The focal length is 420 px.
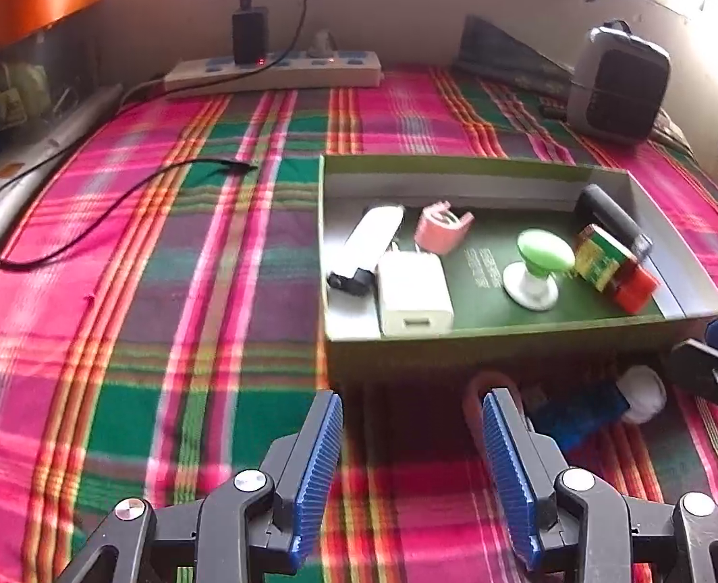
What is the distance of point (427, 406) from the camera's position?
18.1 centimetres

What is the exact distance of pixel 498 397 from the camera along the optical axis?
0.102 meters

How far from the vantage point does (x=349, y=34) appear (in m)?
0.485

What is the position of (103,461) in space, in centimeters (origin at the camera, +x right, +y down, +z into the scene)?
(-11.9, 7.6, 15.3)

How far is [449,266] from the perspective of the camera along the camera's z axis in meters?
0.239

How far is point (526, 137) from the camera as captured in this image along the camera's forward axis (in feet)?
1.209

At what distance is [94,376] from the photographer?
7.15 inches

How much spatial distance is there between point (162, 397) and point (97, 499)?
0.060m

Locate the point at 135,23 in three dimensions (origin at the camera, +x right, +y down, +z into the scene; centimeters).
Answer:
(-32.6, -36.8, 43.3)

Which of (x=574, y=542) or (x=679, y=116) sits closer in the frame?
(x=574, y=542)

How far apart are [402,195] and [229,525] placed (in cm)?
24.6

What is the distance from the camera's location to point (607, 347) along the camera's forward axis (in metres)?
0.183

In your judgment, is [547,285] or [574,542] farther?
[547,285]

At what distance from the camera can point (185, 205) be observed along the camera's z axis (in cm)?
27.4

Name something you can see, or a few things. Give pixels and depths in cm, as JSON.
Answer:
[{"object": "power strip", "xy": [276, 71], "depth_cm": 41.6}, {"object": "red-capped bottle", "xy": [617, 267], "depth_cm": 20.7}, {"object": "white charger", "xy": [414, 294], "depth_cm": 19.5}, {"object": "silver lighter", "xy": [367, 247], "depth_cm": 23.1}, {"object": "pink clip", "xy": [443, 228], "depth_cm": 21.8}, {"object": "white cap", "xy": [644, 392], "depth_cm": 16.4}]

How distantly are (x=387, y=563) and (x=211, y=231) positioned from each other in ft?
0.701

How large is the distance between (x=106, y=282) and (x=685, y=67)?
835 mm

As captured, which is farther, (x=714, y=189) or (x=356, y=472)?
(x=714, y=189)
